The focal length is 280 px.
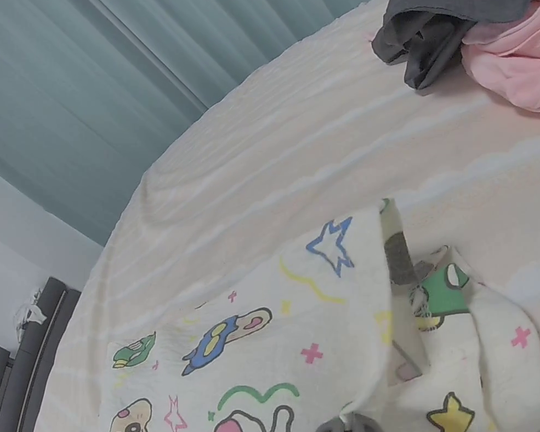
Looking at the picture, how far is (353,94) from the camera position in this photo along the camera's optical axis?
323 mm

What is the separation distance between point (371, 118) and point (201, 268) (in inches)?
8.83

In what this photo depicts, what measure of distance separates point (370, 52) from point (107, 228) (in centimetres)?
235.1

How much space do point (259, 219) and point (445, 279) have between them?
0.198 m

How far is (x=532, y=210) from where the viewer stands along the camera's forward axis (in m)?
0.098

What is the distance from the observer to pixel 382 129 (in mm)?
231

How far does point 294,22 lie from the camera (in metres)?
1.187

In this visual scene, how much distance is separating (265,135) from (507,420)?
0.431m

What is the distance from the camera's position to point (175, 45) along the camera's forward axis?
131.4cm

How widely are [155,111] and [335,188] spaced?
5.214 feet

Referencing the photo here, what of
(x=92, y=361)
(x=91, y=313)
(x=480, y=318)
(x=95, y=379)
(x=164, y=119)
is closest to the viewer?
(x=480, y=318)

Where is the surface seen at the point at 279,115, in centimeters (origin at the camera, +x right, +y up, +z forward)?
(1.1, 15.9, 45.4)

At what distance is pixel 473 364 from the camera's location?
0.070 meters

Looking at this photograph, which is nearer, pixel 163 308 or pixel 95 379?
pixel 163 308

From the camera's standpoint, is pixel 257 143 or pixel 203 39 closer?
pixel 257 143

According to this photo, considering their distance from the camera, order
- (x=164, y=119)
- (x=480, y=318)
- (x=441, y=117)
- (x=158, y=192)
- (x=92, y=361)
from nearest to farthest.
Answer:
(x=480, y=318)
(x=441, y=117)
(x=92, y=361)
(x=158, y=192)
(x=164, y=119)

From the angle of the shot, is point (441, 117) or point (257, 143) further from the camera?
point (257, 143)

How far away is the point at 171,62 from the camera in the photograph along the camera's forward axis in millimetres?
1370

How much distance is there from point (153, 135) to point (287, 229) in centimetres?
164.5

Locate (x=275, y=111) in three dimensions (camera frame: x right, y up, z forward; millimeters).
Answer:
(5, 181, 493)

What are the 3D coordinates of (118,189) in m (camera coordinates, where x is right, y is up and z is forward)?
(-1.043, 0.206, 1.939)

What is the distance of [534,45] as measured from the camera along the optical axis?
4.49 inches

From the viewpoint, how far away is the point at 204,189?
1.538 feet
